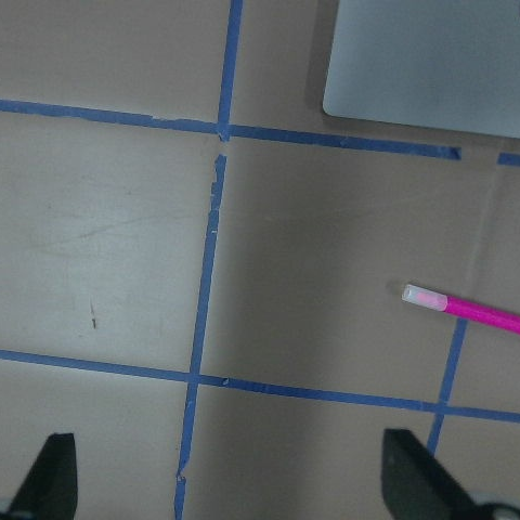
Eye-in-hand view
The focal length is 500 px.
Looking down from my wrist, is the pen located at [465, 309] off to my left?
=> No
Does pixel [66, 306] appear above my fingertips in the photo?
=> Yes
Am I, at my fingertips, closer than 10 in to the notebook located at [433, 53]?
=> No
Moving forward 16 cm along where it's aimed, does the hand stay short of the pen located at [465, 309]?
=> Yes
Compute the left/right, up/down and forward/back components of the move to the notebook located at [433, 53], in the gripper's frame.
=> Right 7.4 in, then up 7.9 in, then forward 10.5 in
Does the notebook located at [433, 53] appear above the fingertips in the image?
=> Yes
